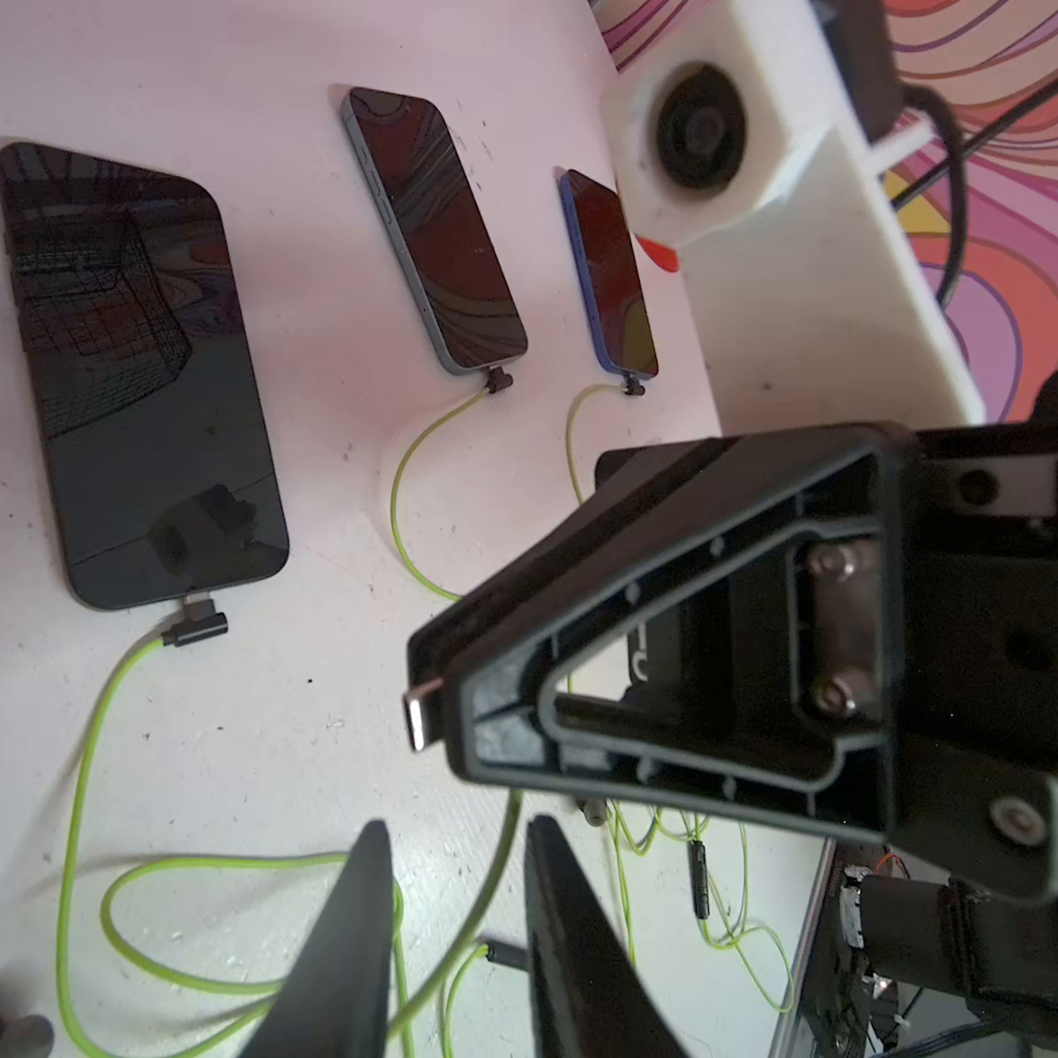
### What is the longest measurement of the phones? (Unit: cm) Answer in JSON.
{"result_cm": 15.0}

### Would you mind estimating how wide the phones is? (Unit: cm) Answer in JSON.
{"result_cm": 7.4}

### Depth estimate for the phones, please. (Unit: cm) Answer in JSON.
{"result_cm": 20.4}

